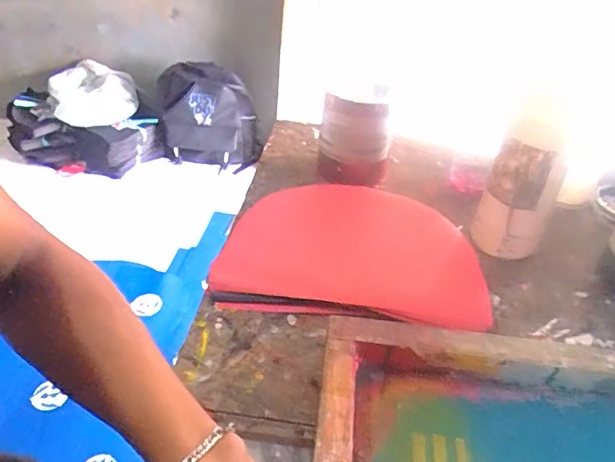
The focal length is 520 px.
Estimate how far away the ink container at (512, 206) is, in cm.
64.1
